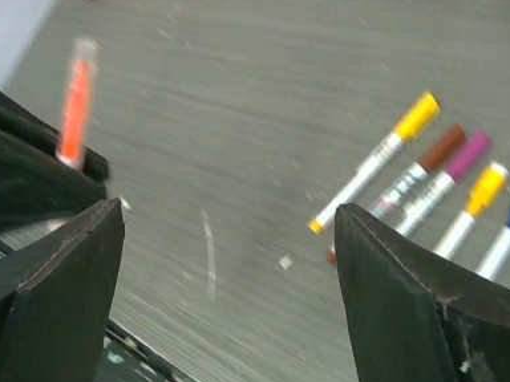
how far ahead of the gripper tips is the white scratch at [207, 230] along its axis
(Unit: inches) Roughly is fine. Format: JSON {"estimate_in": 6}
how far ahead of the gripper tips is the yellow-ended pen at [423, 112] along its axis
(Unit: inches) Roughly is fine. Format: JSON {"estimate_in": 8}
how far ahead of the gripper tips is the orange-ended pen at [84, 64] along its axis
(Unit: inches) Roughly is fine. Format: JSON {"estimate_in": 3}
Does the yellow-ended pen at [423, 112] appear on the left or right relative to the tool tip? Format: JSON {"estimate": "right"}
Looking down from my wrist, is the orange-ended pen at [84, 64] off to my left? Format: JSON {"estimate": true}
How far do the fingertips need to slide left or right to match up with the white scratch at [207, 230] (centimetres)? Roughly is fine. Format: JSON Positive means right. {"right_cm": -2}
